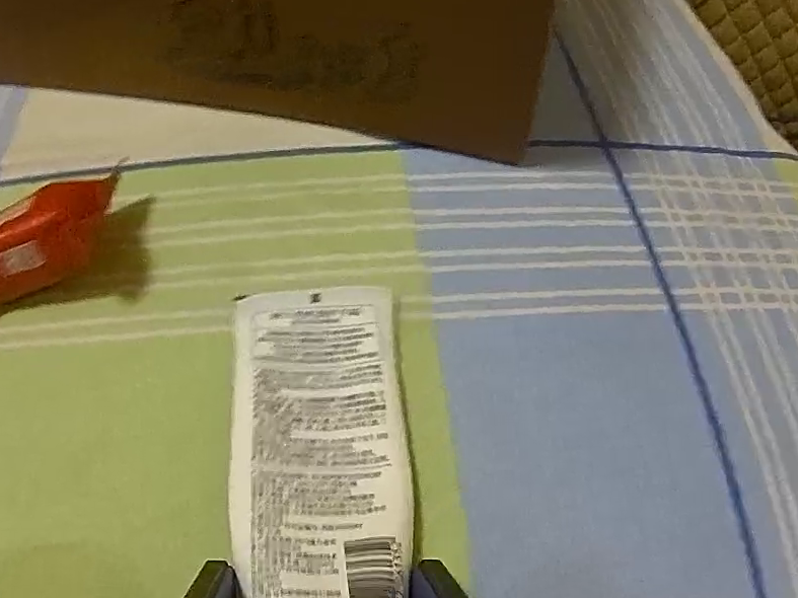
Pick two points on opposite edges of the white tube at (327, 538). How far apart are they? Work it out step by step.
True span ≈ 3.6 cm
Opposite edges: (232, 538), (411, 538)
Apparent span = 411 - 232 = 179 px
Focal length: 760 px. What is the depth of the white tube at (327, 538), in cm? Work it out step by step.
Depth = focal length · true span / apparent span = 760 · 3.6 / 179 = 15.3 cm
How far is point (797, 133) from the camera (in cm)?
67.3
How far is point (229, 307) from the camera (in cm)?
21.8
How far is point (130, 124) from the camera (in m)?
0.265
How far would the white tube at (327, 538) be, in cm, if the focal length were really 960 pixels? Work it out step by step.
Depth = focal length · true span / apparent span = 960 · 3.6 / 179 = 19.3 cm
